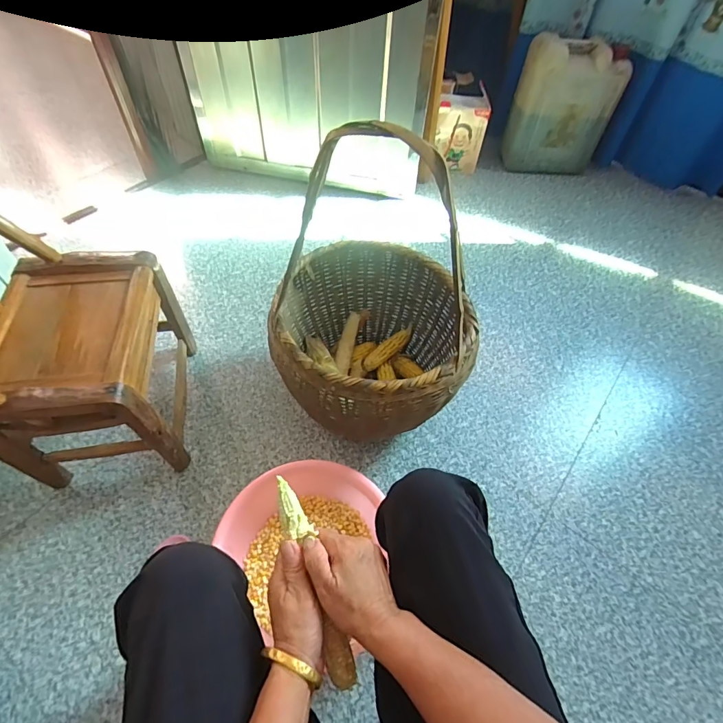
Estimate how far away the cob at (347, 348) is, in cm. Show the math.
Edge pixels: (357, 313), (340, 374)
Actual size ~ 15.1 cm
Size in pixels = sqrt((357 - 340)**2 + (374 - 313)**2) = 63 px
Focal length ~ 410 px
Distance = focal length * actual size / size in pixels = 410 * 15.1 / 63 = 98.3 cm
